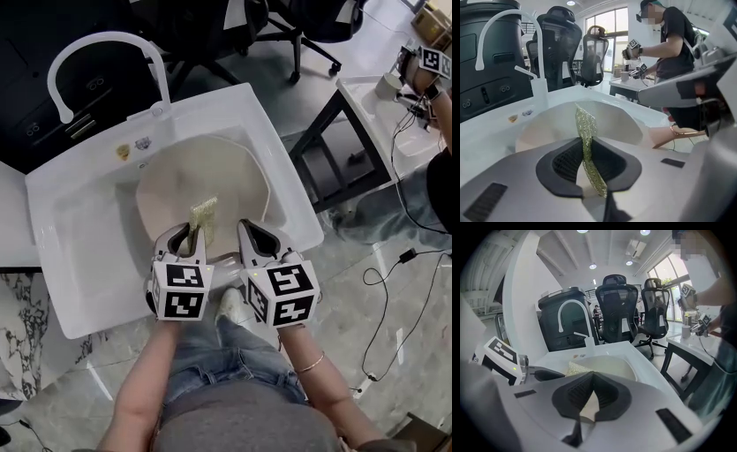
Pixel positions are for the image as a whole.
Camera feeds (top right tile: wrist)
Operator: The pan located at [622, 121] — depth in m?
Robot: The picture puts the pan located at [622, 121] at a depth of 0.253 metres.
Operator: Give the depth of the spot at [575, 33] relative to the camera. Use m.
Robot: Relative to the camera, the spot at [575, 33] sits at a depth of 0.524 metres.
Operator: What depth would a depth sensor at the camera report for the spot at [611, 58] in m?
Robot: The camera sees the spot at [611, 58] at a depth of 4.343 metres.
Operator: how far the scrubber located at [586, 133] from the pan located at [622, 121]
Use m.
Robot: Going straight from the scrubber located at [586, 133] to the pan located at [622, 121] covers 0.173 metres.
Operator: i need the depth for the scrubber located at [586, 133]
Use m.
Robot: Seen from the camera, the scrubber located at [586, 133] lies at a depth of 0.106 metres.
